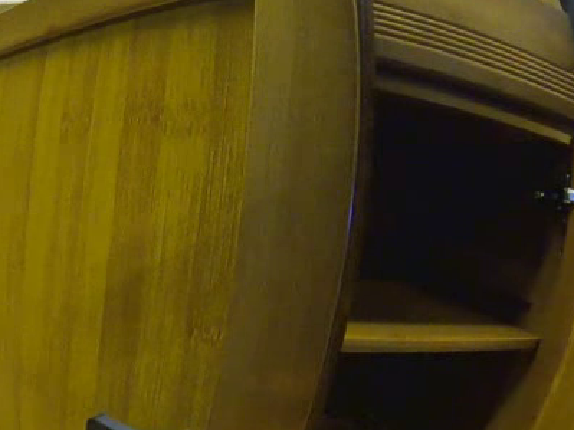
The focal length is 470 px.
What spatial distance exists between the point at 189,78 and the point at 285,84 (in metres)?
0.031

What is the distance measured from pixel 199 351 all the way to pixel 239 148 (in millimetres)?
66

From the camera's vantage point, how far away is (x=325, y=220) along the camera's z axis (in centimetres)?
10.9

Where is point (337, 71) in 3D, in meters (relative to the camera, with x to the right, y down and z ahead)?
(0.014, -0.039, 0.108)

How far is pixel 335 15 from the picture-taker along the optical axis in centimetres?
10.7

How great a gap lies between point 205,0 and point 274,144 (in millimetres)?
56

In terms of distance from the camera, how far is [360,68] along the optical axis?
10.5 cm

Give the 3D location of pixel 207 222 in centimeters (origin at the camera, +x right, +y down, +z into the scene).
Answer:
(-2.2, 0.2, 12.6)

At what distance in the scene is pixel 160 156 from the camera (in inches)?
5.05

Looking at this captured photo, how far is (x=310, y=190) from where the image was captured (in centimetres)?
11.1

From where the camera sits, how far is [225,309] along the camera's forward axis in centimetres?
12.4

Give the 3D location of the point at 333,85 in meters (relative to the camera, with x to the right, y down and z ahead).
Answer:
(0.013, -0.035, 0.108)

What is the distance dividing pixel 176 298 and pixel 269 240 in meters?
0.036

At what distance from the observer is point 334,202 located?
0.108m

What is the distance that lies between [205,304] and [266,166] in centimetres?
4.7

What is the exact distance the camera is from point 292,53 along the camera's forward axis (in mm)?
113

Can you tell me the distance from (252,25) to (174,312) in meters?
0.097

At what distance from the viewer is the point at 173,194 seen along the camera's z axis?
5.02 inches
